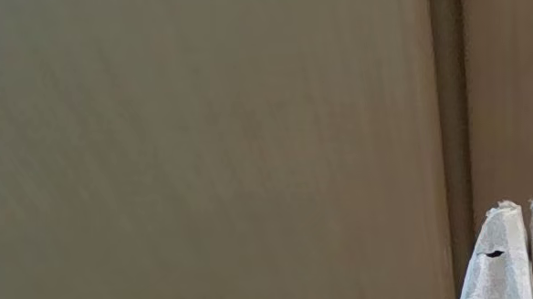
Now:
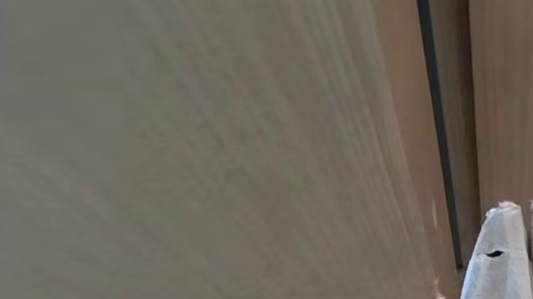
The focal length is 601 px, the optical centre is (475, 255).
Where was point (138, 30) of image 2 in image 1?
[302, 103]
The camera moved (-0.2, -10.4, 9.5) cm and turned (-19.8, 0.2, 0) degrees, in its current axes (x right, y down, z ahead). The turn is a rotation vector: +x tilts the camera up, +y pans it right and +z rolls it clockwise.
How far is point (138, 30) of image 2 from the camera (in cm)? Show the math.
Match in image 1: (302, 103)
Lens distortion: small
Corrected for the turn = (302, 103) rotated by (19.8, -0.2, 0) degrees = (270, -151)
Disparity in y = -151 - 30 = -181 px
Pixels from centre = -151 - 255 = -406 px
Depth = (focal length × move down - pixels from centre × move ahead) / disparity = (601 × (-10.4) - (-406) × 9.5) / (-181) = (-6250.4 - (-3857)) / (-181) = -2393.4 / (-181) = 13.2 cm
